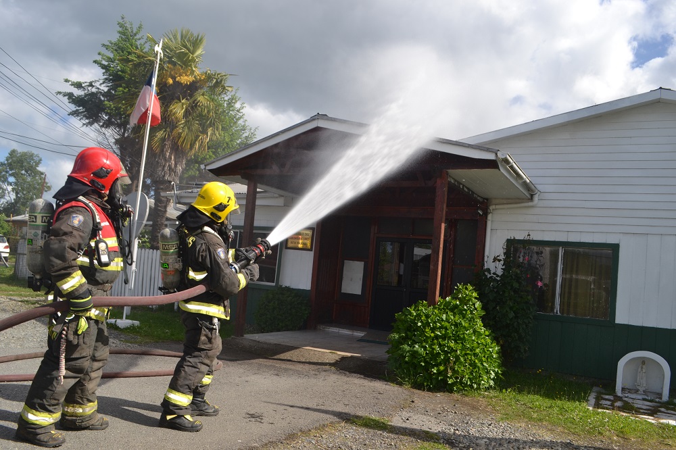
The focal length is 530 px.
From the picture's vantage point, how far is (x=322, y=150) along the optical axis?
882 centimetres

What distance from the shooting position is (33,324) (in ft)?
30.4

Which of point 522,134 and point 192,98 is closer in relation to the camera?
point 522,134

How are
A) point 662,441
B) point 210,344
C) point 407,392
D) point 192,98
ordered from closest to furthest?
point 210,344 → point 662,441 → point 407,392 → point 192,98

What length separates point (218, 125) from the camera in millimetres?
19969

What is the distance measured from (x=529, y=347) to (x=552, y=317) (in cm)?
67

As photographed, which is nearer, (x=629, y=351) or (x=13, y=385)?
(x=13, y=385)

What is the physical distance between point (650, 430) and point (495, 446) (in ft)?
7.73

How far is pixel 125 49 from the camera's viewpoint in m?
30.2

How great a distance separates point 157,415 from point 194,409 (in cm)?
32

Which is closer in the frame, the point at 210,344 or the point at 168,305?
the point at 210,344

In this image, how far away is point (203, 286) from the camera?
4.31m

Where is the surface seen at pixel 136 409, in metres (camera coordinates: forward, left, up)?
(4.76, 1.82, -1.66)

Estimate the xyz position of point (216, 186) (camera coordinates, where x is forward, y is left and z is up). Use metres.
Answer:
(4.59, 1.06, 0.33)

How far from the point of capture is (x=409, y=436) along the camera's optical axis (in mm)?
4785

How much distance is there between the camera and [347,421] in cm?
505

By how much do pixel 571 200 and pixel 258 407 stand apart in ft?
22.1

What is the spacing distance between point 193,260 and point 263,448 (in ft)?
5.26

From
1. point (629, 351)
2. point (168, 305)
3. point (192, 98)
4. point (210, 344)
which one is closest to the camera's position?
point (210, 344)

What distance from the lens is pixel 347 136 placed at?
799 centimetres

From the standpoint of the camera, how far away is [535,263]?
9516mm

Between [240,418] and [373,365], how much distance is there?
3539 mm

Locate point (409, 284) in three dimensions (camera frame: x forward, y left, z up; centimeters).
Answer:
(1122, -152, -127)
